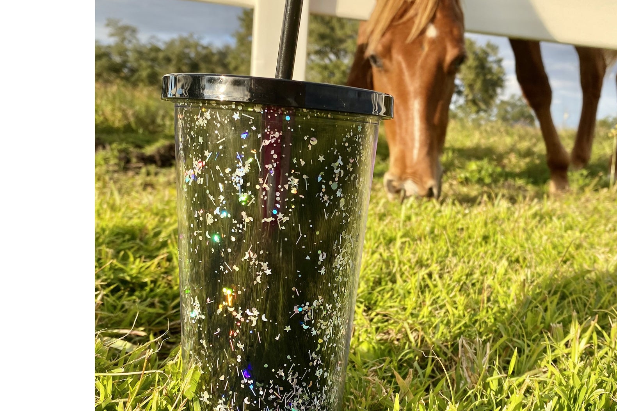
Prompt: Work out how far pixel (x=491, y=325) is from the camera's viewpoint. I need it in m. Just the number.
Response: 0.559

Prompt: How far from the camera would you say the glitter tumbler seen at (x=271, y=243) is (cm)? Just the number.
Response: 38.4

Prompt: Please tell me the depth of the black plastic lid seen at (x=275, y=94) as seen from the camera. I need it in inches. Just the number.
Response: 14.4

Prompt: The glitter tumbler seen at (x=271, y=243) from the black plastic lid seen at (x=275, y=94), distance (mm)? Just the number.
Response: 66

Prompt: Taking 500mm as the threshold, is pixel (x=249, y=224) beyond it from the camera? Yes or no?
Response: No

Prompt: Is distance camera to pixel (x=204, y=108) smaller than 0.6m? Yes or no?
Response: Yes

